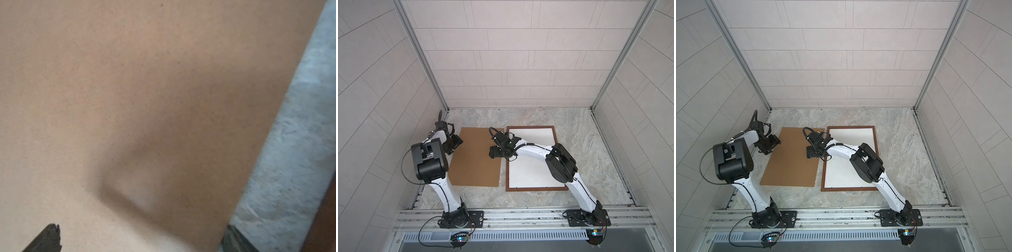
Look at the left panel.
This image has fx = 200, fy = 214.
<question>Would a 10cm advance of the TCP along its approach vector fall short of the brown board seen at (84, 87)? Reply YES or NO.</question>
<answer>NO</answer>
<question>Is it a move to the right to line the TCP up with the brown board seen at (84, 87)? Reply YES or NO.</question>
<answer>NO</answer>
